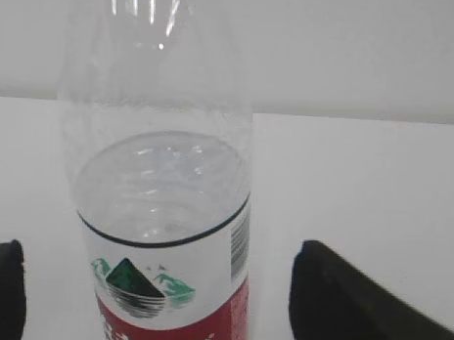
<question>What's the remaining forward stroke to the bottle at (161, 234) in mm? Just the number.</question>
<answer>22</answer>
<question>For the bottle at (161, 234), what's the left/right correction for the gripper in mm?</question>
<answer>right: 3</answer>
